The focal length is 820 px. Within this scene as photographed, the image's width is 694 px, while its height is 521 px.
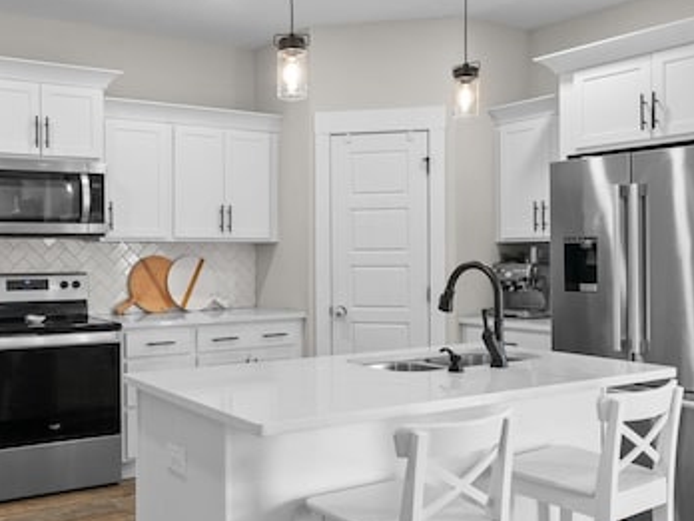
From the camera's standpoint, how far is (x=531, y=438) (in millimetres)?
2896

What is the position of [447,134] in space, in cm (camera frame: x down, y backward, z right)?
(-78, -519, 61)

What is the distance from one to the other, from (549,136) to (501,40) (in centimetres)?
85

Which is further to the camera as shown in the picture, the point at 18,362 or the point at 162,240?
the point at 162,240

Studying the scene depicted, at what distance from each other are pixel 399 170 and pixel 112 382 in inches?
86.0

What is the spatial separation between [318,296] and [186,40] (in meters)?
1.96

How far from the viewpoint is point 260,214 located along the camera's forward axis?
5.53m

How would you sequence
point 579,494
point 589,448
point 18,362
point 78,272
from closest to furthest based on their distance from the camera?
point 579,494 → point 589,448 → point 18,362 → point 78,272

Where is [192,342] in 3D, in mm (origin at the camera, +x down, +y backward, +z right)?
(491, -4877, -929)

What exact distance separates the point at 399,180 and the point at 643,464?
7.03ft

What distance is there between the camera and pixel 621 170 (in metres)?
4.10

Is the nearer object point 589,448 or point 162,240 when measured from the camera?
point 589,448

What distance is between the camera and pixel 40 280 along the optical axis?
4.80 m

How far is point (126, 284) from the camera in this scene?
5263mm

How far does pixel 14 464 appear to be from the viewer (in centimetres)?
418

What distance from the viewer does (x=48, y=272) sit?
491 centimetres

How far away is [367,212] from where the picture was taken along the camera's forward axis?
5.30 metres

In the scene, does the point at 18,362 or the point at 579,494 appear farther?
the point at 18,362

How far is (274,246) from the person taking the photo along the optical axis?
5659 mm

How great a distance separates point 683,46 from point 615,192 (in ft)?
2.37

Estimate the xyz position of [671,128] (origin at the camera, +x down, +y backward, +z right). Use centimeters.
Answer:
(-62, -407, 151)

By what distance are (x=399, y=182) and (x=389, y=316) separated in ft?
2.76

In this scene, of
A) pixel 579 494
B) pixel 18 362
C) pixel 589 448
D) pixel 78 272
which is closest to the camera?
pixel 579 494
